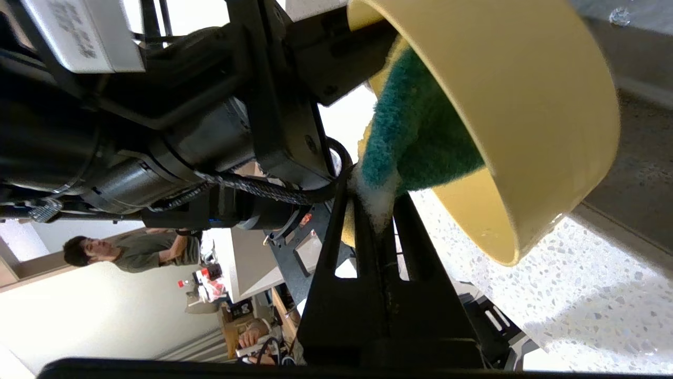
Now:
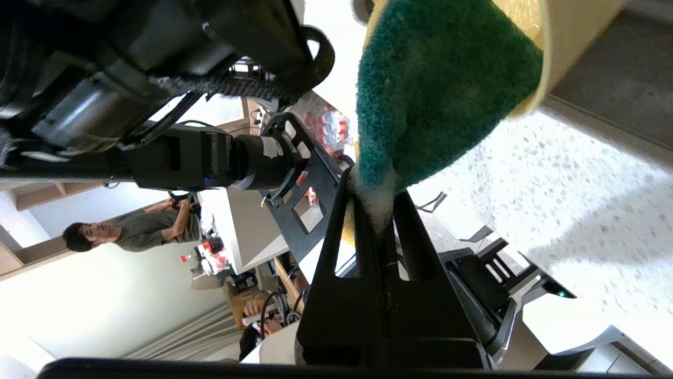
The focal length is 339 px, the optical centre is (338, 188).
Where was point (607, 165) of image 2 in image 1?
[599, 257]
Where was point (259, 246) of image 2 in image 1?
[258, 275]
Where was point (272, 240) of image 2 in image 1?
[270, 270]
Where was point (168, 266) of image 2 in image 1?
[164, 289]
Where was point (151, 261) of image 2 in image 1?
[147, 283]
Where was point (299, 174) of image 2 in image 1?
[303, 216]
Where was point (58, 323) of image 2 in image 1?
[46, 341]
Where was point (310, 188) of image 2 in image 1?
[312, 231]
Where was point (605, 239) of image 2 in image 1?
[599, 326]
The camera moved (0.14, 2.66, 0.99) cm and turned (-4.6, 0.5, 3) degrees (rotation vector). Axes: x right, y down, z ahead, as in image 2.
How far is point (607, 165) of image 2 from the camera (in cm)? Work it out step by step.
In image 1: (599, 257)
Lens distortion: small
Corrected for the turn = (599, 257) rotated by (4.6, -0.5, -3) degrees = (594, 215)
Parallax in y = 215 - 165 = 50 px
Pixels from centre = 215 - 188 = 27 px
Depth = (focal length · move down - pixels from centre · move ahead) / parallax = (339 · 2.66 - 27 · 0.99) / 50 = (901.74 - 26.73) / 50 = 875.01 / 50 = 17.5 cm
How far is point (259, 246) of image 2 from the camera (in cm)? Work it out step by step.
In image 1: (258, 275)
Lens distortion: small
Corrected for the turn = (258, 275) rotated by (4.6, -0.5, -3) degrees = (260, 251)
Parallax in y = 251 - 246 = 5 px, too small to triangulate
Depth ≈ 171.8 cm
